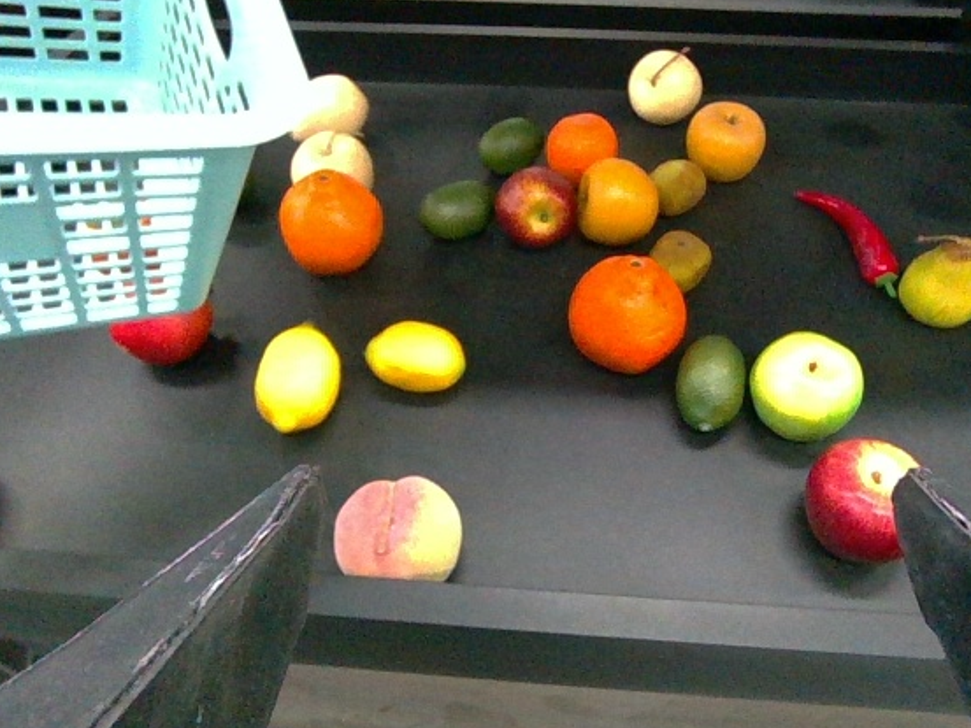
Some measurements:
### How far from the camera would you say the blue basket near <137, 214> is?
12.5 inches

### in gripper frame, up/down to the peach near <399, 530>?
10.2 inches down

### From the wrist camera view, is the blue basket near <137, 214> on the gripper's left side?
Yes

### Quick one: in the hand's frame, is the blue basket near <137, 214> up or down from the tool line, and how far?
1.6 inches down

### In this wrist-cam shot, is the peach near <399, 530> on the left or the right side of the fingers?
Left

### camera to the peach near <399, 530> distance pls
17.5 inches

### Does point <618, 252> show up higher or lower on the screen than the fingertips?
Higher

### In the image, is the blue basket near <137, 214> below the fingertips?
No

